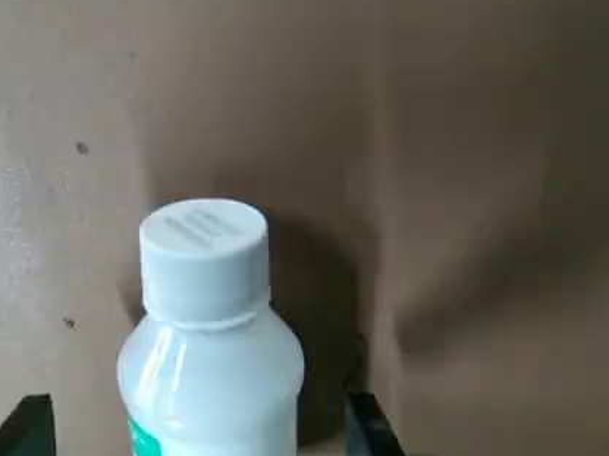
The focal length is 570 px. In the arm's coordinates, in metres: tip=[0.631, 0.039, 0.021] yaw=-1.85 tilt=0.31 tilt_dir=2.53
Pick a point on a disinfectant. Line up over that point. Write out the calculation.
Disinfectant: at (207, 395)
Where the gripper would land: (204, 405)
Gap right in the image ≈ 0.006 m
Gap up in the image ≈ 0.026 m
Image right, in the arm's axes = (cos(yaw), sin(yaw)) = (cos(-1.85), sin(-1.85)) = (-0.276, -0.961)
Image up, in the arm's axes = (-sin(yaw), cos(yaw)) = (0.961, -0.276)
Move = gap right · image right + gap up · image up = 0.006 · (-0.276, -0.961) + 0.026 · (0.961, -0.276) = (0.023, -0.013) m
New position = tip + move = (0.631, 0.039) + (0.023, -0.013) = (0.654, 0.026) m
Length of the move = √(0.023² + (-0.013)²) = 0.026 m
Lined up already (within 0.02 m)? 0.026 ≥ 0.02, so no
